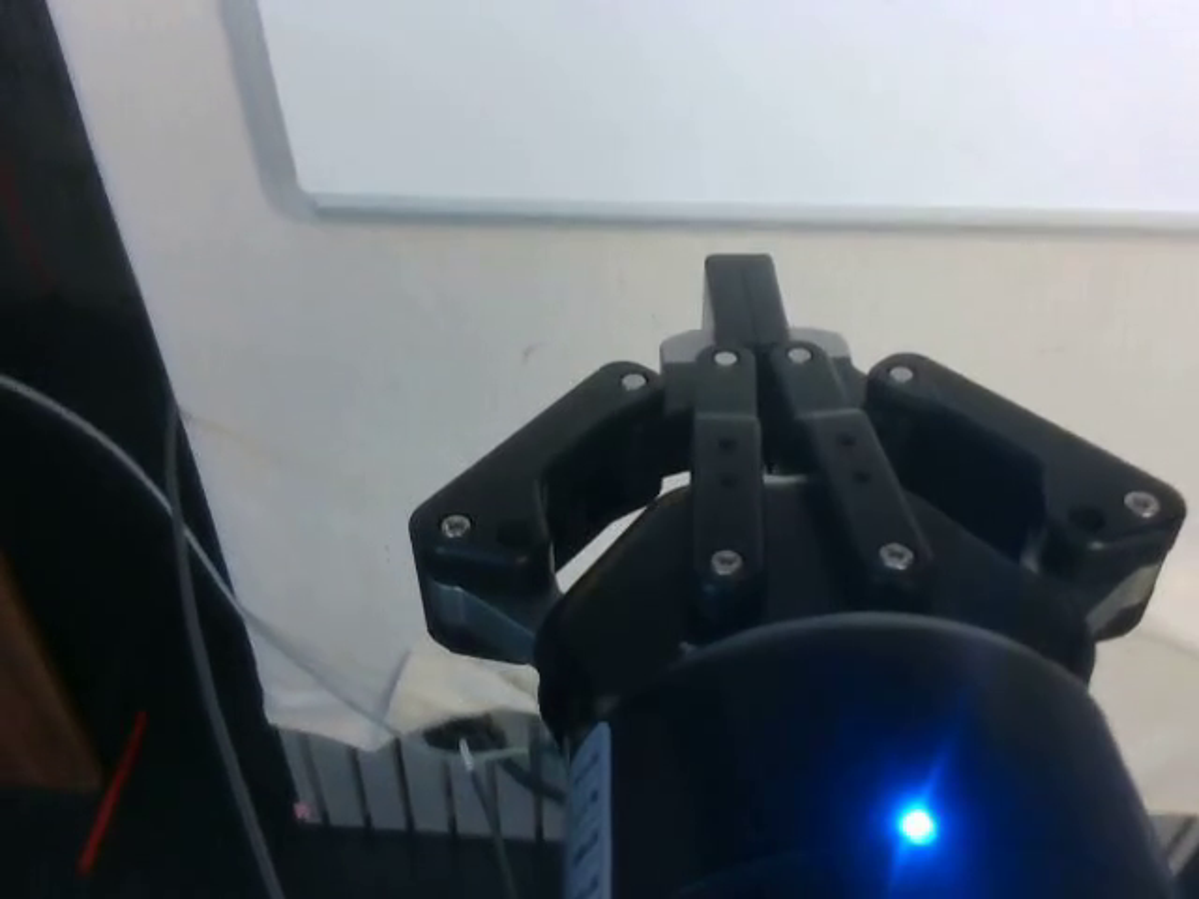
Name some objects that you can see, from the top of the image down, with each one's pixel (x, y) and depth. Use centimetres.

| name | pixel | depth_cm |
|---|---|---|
| white board | [1033, 111] | 54.1 |
| red stick | [12, 212] | 80.7 |
| brown wooden board | [44, 742] | 107.4 |
| red stick | [130, 753] | 114.2 |

